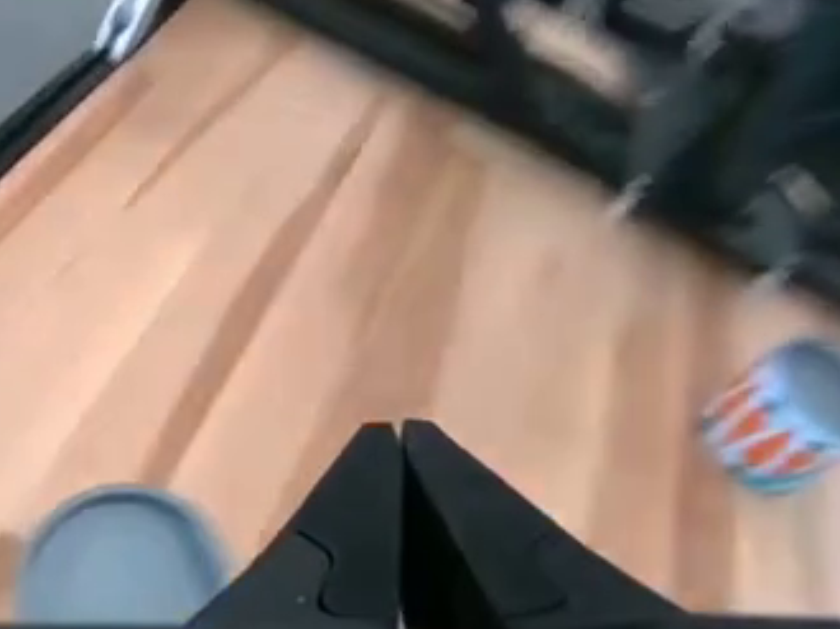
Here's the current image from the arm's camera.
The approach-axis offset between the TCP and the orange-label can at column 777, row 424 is 26.6 cm.
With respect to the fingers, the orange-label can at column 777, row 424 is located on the right.
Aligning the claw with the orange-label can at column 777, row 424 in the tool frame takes 22.2 cm right and 13.4 cm down.
